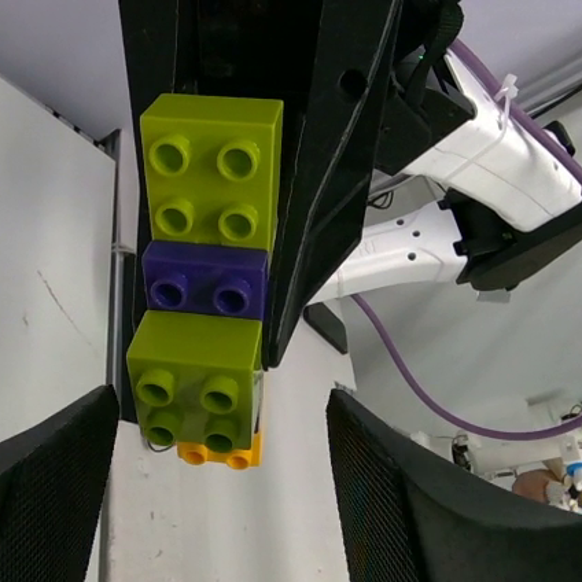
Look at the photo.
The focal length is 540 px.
Let's figure out how wide the lime green brick located at (210, 147) is. Answer in centimetres.
Answer: ~3.1 centimetres
